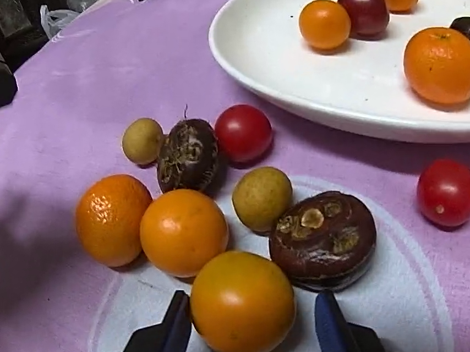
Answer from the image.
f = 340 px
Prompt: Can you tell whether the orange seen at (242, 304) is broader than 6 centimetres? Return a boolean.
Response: false

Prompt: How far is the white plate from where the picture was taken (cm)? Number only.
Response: 18.3

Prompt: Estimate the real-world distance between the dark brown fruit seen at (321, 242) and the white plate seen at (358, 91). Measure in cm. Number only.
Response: 10.9

